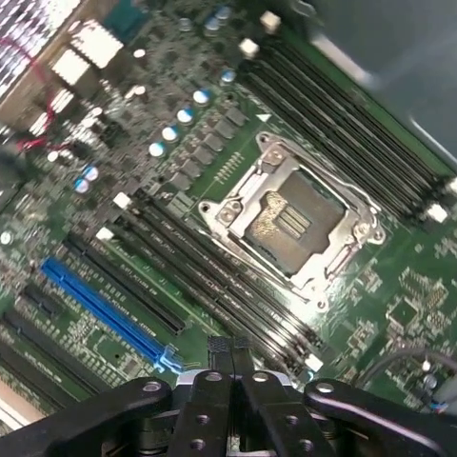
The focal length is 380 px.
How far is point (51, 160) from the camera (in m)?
0.217
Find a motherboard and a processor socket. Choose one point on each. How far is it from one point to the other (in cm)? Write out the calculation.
Motherboard: pixel (217, 188), depth ≈ 23.2 cm
Processor socket: pixel (295, 223), depth ≈ 23.1 cm
Gap across the image ≈ 5.3 cm
Depth gap = 23.2 - 23.1 = 0.1 cm
Straight-line distance = √(gap across the image² + depth gap²) = √(5.3² + 0.1²) = 5.3 cm
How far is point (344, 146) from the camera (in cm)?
22.9
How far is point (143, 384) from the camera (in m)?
0.101
